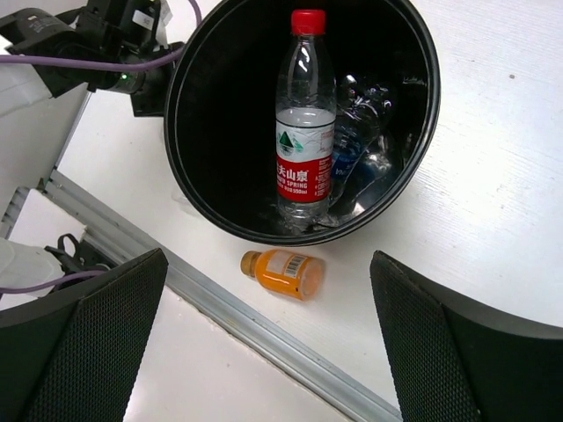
<question>Please tell me the depth of the point at [124, 118] as seen from the camera. (Unit: millimetres)</question>
<answer>The image puts the point at [124, 118] at a depth of 689 millimeters.</answer>
<question>What's the camera's distance to the point at [492, 128]? (Unit: millimetres)</question>
<answer>The point at [492, 128] sits 466 millimeters from the camera.</answer>
<question>checking depth order, the point at [329, 344] or the point at [501, 288] nearer the camera?</question>
<answer>From the camera's viewpoint, the closer of the point at [329, 344] and the point at [501, 288] is the point at [501, 288].</answer>
<question>Give the depth of the point at [465, 89] relative to the camera. (Unit: millimetres)</question>
<answer>Looking through the camera, the point at [465, 89] is about 481 millimeters away.</answer>
<question>Can you tell how far the point at [128, 109] is from the camera? (Unit: millimetres)</question>
<answer>In this image, the depth of the point at [128, 109] is roughly 687 millimeters.</answer>
<question>Estimate how far the point at [465, 89] lies from the point at [329, 344] in the physical scene. (Unit: millimetres)</question>
<answer>The point at [465, 89] lies at a distance from the point at [329, 344] of about 418 millimeters.</answer>
<question>depth of the point at [483, 163]
(Unit: millimetres)</question>
<answer>The image puts the point at [483, 163] at a depth of 466 millimeters.</answer>
<question>Measure the straight-line distance from the point at [501, 288] to the point at [124, 118]. (Unit: millimetres)</question>
<answer>The real-world distance between the point at [501, 288] and the point at [124, 118] is approximately 715 millimeters.</answer>
